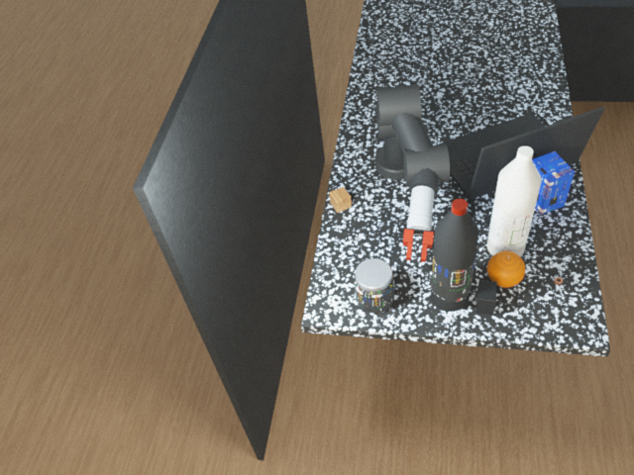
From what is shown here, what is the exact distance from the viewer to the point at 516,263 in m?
1.403

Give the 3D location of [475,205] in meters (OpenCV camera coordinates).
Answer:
(0.407, -0.083, 1.622)

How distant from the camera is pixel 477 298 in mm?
1377

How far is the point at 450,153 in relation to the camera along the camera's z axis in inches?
68.31

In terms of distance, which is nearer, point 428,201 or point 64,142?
point 428,201

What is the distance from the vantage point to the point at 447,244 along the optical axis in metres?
1.254

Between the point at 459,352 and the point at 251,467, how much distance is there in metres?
0.854

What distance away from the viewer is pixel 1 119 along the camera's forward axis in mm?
3552

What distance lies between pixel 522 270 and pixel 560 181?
26.0 cm

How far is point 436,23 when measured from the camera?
217.0cm

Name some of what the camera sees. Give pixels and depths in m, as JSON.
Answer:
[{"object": "bottle", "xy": [514, 204], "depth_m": 1.353}, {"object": "laptop", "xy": [502, 152], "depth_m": 1.499}]

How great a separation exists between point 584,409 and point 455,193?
40.39 inches

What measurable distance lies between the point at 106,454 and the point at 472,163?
1.596 metres

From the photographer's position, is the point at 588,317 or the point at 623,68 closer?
the point at 588,317

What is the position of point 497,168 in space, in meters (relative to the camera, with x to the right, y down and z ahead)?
(0.446, -0.170, 1.552)

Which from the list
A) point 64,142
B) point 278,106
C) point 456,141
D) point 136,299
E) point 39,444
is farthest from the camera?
point 64,142

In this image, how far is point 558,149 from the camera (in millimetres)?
1587

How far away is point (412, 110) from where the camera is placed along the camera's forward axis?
4.902ft
